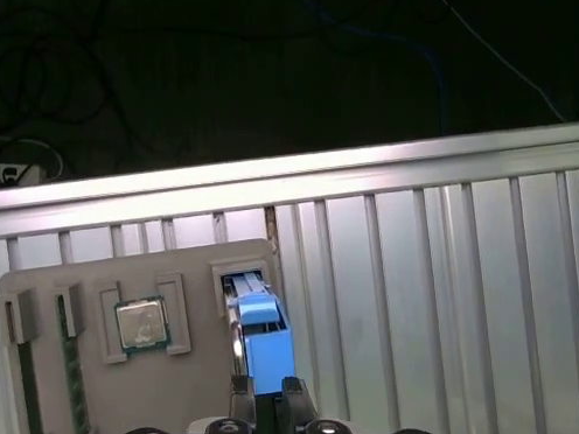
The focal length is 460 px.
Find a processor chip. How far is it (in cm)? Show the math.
Position in the image: (142, 324)
Edge pixels: (138, 299), (146, 348)
Size in pixels = sqrt((146 - 138)**2 + (348 - 299)**2) = 50 px
Real size ~ 3.6 cm
Distance from the camera = focal length * real size / size in pixels = 460 * 3.6 / 50 = 33.1 cm
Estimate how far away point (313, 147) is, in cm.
119.7
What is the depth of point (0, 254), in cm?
35.0
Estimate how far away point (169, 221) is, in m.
0.359
